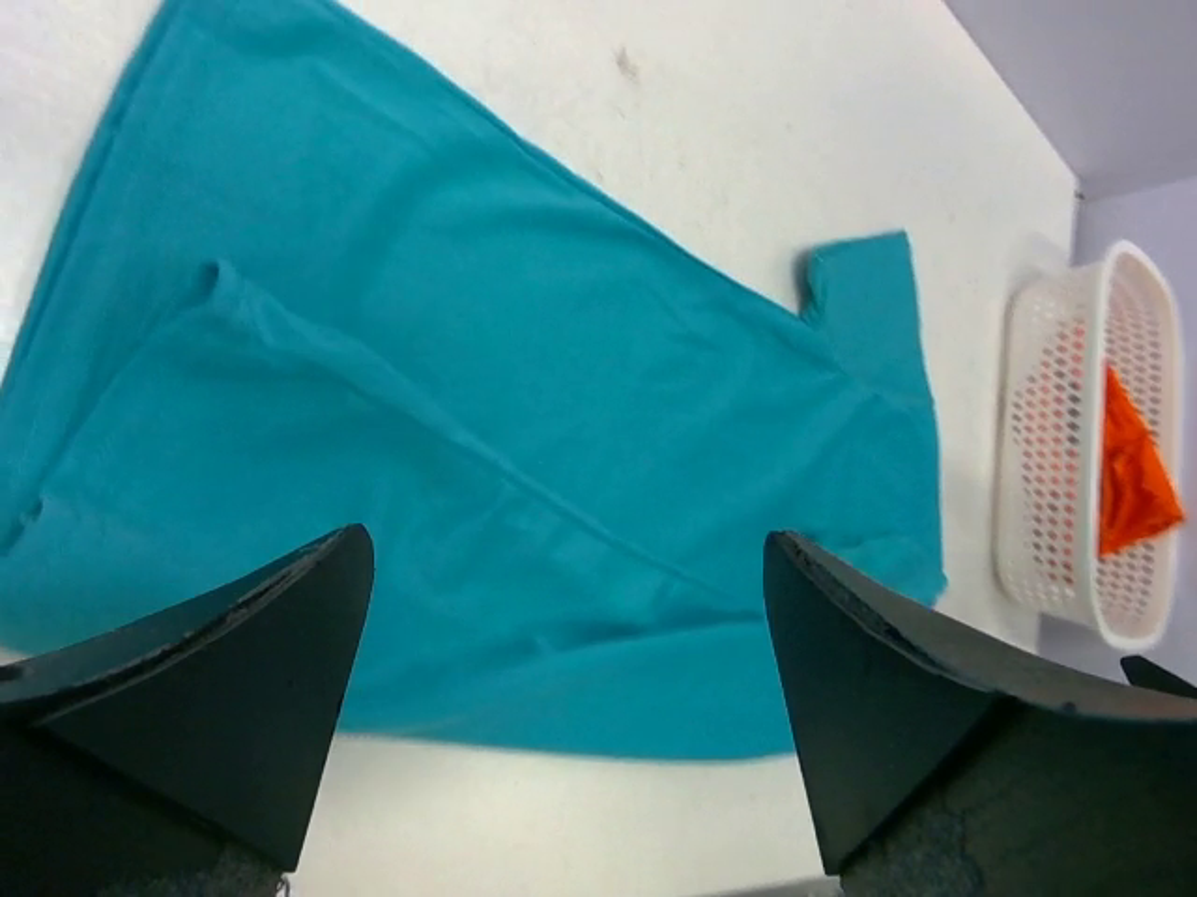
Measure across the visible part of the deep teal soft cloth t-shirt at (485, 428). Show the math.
True size ~ 27.0 cm
Opposite edges: (411, 735), (551, 159)
Size in the image = sqrt((551 - 411)**2 + (735 - 159)**2) = 593 px
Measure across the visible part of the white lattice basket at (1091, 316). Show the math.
True size ~ 30.2 cm
Opposite edges: (1081, 622), (1098, 262)
Size in the image = sqrt((1098 - 1081)**2 + (622 - 262)**2) = 360 px
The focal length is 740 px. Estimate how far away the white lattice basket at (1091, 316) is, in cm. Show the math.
Depth = focal length * true size / size in the image = 740 * 30.2 / 360 = 62.1 cm
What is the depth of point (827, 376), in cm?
49.3
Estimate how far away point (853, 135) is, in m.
0.518
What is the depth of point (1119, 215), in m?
0.813
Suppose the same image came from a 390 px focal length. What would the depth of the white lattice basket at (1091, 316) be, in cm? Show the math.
Depth = focal length * true size / size in the image = 390 * 30.2 / 360 = 32.7 cm
